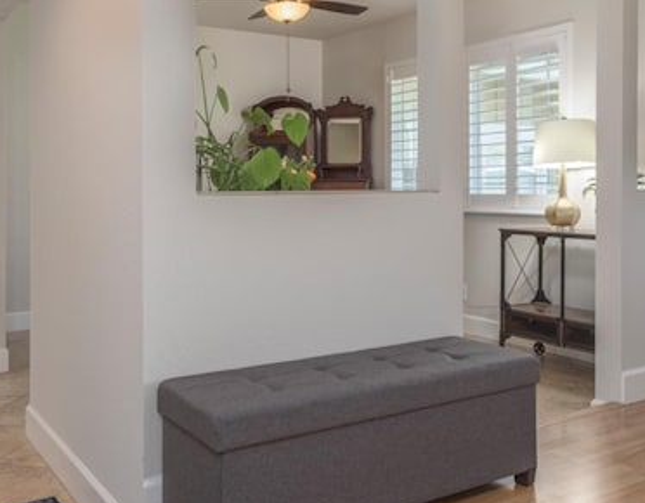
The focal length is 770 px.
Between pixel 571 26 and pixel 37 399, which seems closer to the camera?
pixel 37 399

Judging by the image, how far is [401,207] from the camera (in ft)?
8.93

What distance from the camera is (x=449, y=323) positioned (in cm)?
287

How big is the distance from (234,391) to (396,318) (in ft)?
2.59

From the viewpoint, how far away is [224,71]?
22.5 feet

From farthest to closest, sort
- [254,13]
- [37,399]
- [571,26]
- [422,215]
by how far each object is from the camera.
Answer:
[254,13], [571,26], [37,399], [422,215]

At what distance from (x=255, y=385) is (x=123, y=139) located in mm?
853

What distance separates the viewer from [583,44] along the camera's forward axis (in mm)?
4580

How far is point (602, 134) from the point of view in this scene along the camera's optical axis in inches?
141

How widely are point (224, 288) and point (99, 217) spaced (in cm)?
54

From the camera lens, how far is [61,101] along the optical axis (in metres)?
3.05

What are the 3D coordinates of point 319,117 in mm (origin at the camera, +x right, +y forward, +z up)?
(-18, 6944, 1224)

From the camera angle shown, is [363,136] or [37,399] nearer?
[37,399]

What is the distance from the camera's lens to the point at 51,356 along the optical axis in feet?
10.8

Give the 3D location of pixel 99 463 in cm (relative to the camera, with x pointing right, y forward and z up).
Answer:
(-74, 273, -71)

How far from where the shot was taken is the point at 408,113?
6252 mm

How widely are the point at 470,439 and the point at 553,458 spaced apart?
25.8 inches

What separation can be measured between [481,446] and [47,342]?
1874mm

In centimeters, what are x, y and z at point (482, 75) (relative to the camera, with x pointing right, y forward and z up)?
(117, 543, 128)

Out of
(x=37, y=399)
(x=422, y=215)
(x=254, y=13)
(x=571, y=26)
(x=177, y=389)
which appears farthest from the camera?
(x=254, y=13)

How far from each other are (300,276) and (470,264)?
11.1ft

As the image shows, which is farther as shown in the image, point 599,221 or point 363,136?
point 363,136

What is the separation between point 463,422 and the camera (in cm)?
241
